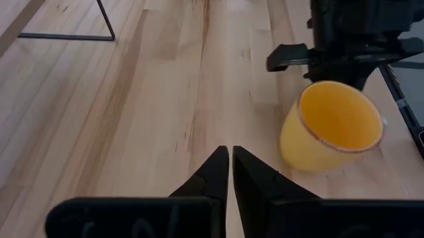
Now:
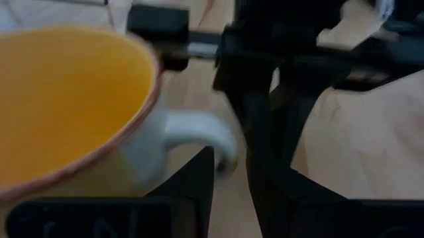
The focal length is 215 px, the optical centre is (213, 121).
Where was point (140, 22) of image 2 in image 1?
moved
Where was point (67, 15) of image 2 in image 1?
[85, 58]
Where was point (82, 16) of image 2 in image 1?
[99, 57]
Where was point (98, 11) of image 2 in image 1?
[110, 48]
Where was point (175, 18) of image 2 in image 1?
moved
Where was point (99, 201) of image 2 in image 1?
on the gripper
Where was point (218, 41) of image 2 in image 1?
moved
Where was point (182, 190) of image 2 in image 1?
on the gripper
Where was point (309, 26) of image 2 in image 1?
moved
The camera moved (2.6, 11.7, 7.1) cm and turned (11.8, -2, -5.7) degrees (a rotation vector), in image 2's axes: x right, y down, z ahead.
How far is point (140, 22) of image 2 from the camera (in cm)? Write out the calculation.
Same point in image 1: it moved, so can't triangulate
Estimated depth ≈ 11.8 cm
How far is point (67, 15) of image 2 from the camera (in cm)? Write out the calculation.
Same point in image 1: (85, 58)
Lens distortion: small
Without the rotation = (85, 58) rotated by (-11.8, 2, 5.7) degrees = (104, 94)
Shift in y = 94 - 15 = 79 px
Pixels from centre = 94 - 121 = -27 px
Depth = (focal length · move down - pixels from centre · move ahead) / shift = (215 · 11.7 - (-27) · 7.1) / 79 = (2515.5 - (-191.7)) / 79 = 2707.2 / 79 = 34.3 cm
